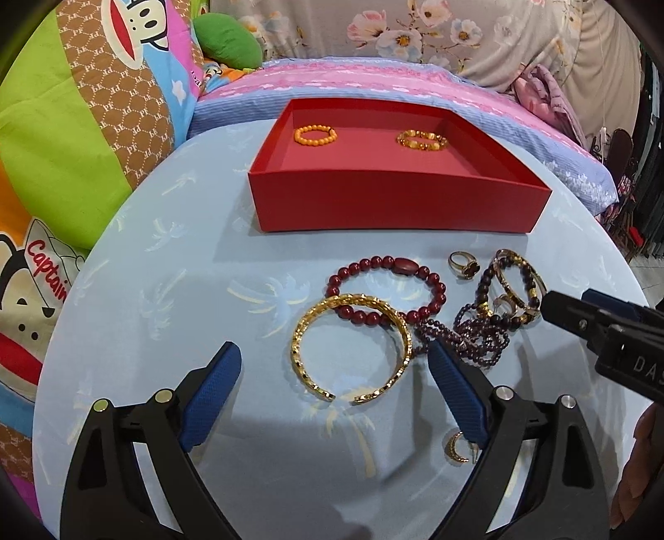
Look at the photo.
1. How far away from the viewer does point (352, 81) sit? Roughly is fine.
49 cm
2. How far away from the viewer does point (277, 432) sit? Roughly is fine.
10 cm
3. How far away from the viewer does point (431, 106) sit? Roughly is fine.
30 cm
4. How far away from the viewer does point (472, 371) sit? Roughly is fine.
8 cm
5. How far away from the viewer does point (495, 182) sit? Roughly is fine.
15 cm
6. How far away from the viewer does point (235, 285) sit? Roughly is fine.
15 cm
